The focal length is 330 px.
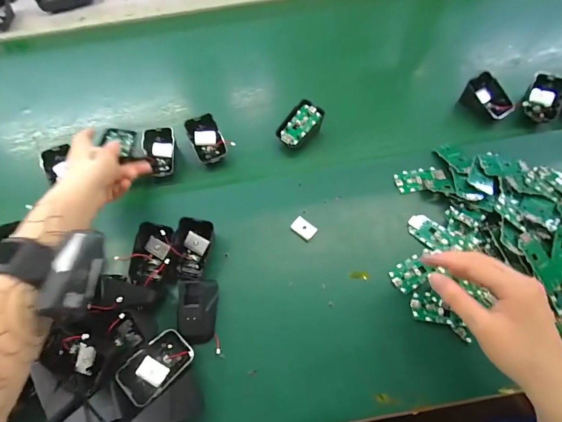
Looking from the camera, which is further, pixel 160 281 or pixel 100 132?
pixel 100 132

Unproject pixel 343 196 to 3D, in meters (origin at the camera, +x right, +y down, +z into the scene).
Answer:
(0.082, -0.020, 0.446)

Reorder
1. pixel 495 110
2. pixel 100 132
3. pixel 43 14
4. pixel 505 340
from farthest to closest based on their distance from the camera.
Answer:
pixel 43 14 > pixel 495 110 > pixel 100 132 > pixel 505 340

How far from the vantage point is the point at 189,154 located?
50.0 centimetres

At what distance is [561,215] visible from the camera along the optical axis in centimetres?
40.4

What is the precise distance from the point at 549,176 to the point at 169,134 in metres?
0.506

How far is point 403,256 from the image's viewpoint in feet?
1.352

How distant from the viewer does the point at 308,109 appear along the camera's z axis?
0.480 metres

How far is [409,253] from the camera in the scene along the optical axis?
41.3cm

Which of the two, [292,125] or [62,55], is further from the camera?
[62,55]

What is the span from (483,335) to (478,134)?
0.363 m

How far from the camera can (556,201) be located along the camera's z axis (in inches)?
16.23

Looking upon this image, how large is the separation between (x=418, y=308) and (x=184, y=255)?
0.278 meters

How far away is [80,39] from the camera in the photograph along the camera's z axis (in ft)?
1.934

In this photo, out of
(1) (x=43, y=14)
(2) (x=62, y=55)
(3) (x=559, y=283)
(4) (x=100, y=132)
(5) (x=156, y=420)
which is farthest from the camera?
(1) (x=43, y=14)

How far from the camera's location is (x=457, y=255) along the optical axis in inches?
12.97

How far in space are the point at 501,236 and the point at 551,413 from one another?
0.588 feet

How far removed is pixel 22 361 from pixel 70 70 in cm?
51.6

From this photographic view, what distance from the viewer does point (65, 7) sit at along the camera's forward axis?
0.645 metres

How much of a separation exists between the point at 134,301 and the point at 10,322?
12.6cm

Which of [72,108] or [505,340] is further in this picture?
[72,108]

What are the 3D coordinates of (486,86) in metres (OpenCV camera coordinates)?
(0.306, -0.186, 0.510)

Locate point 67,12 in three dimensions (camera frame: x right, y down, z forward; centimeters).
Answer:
(-42.6, -39.6, 64.7)
